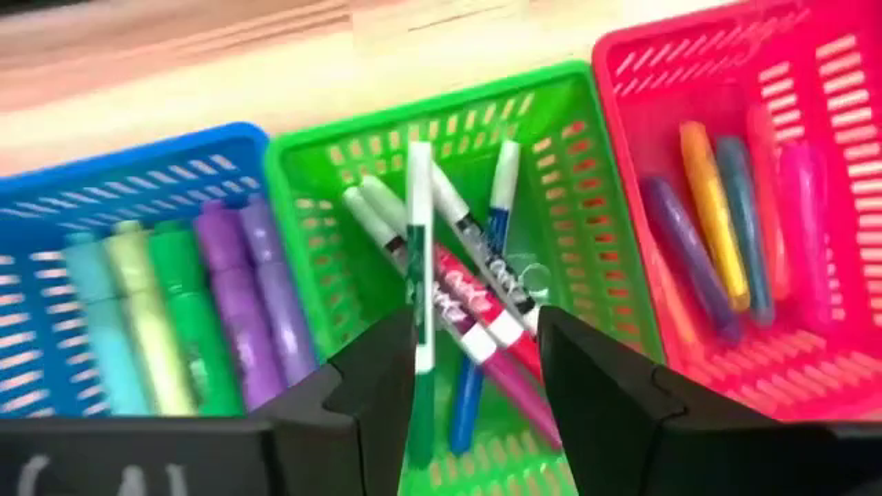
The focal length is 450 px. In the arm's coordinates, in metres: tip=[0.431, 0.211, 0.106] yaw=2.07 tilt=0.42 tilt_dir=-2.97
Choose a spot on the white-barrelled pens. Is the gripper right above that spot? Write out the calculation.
White-barrelled pens: at (455, 262)
Spot straight below the gripper: (445, 307)
Gap right in the picture ~ 0.004 m
Gap up in the picture ~ 0.018 m
Picture right, in the arm's axes = (cos(yaw), sin(yaw)) = (cos(2.07), sin(2.07)) = (-0.479, 0.878)
Picture up, in the arm's axes = (-sin(yaw), cos(yaw)) = (-0.878, -0.479)
Move = gap right * picture right + gap up * picture up = 0.004 * (-0.479, 0.878) + 0.018 * (-0.878, -0.479) = (-0.018, -0.005) m
Goal = tip + move = (0.431, 0.211) + (-0.018, -0.005) = (0.413, 0.206) m
Length of the move = sqrt((-0.018)**2 + (-0.005)**2) = 0.019 m
Lined up (within 0.02 m)? 0.019 < 0.02, so yes
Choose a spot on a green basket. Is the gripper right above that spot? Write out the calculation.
Green basket: at (441, 179)
Spot straight below the gripper: (445, 307)
Gap right in the picture ~ -0.003 m
Gap up in the picture ~ 0.049 m
Picture right, in the arm's axes = (cos(yaw), sin(yaw)) = (cos(2.07), sin(2.07)) = (-0.479, 0.878)
Picture up, in the arm's axes = (-sin(yaw), cos(yaw)) = (-0.878, -0.479)
Move = gap right * picture right + gap up * picture up = -0.003 * (-0.479, 0.878) + 0.049 * (-0.878, -0.479) = (-0.042, -0.026) m
Goal = tip + move = (0.431, 0.211) + (-0.042, -0.026) = (0.389, 0.185) m
Length of the move = sqrt((-0.042)**2 + (-0.026)**2) = 0.049 m
Lined up (within 0.02 m)? 0.049 >= 0.02, so no
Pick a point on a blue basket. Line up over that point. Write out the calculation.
Blue basket: at (83, 179)
Spot straight below the gripper: (445, 307)
Gap right in the picture ~ -0.117 m
Gap up in the picture ~ 0.044 m
Picture right, in the arm's axes = (cos(yaw), sin(yaw)) = (cos(2.07), sin(2.07)) = (-0.479, 0.878)
Picture up, in the arm's axes = (-sin(yaw), cos(yaw)) = (-0.878, -0.479)
Move = gap right * picture right + gap up * picture up = -0.117 * (-0.479, 0.878) + 0.044 * (-0.878, -0.479) = (0.017, -0.124) m
Goal = tip + move = (0.431, 0.211) + (0.017, -0.124) = (0.448, 0.087) m
Length of the move = sqrt(0.017**2 + (-0.124)**2) = 0.125 m
Lined up to begin with (within 0.02 m)? 0.125 >= 0.02, so no
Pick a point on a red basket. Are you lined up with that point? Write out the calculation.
Red basket: at (662, 83)
Spot straight below the gripper: (445, 307)
Gap right in the picture ~ 0.094 m
Gap up in the picture ~ 0.096 m
Picture right, in the arm's axes = (cos(yaw), sin(yaw)) = (cos(2.07), sin(2.07)) = (-0.479, 0.878)
Picture up, in the arm's axes = (-sin(yaw), cos(yaw)) = (-0.878, -0.479)
Move = gap right * picture right + gap up * picture up = 0.094 * (-0.479, 0.878) + 0.096 * (-0.878, -0.479) = (-0.129, 0.037) m
Goal = tip + move = (0.431, 0.211) + (-0.129, 0.037) = (0.302, 0.248) m
Length of the move = sqrt((-0.129)**2 + 0.037**2) = 0.134 m
Lined up (within 0.02 m)? 0.134 >= 0.02, so no
